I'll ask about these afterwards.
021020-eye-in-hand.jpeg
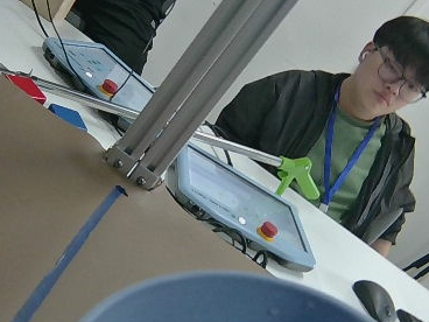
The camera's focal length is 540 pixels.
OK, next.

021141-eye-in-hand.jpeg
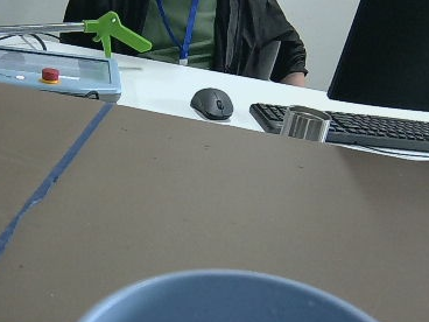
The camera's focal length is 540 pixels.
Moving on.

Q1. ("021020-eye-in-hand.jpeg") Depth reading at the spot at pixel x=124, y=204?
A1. about 566mm

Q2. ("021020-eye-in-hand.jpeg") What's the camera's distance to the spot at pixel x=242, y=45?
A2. about 548mm

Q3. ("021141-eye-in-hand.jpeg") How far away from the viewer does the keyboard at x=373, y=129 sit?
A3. about 1049mm

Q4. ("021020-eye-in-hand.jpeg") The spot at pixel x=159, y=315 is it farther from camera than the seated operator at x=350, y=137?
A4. nope

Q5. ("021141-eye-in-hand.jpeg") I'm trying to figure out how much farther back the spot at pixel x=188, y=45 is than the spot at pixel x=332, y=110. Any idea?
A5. about 189mm

